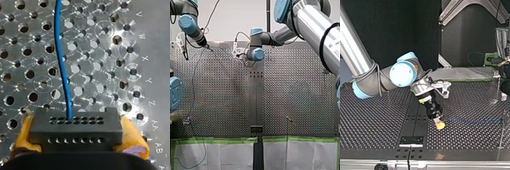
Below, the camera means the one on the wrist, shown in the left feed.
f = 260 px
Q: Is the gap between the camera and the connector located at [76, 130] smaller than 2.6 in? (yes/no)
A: No
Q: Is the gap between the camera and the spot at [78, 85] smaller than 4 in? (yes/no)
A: No
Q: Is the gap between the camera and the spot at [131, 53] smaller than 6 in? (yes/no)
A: No
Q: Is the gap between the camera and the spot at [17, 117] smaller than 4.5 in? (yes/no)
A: No
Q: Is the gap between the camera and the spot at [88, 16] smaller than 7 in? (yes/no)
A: No
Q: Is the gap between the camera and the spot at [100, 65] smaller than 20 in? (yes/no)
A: Yes
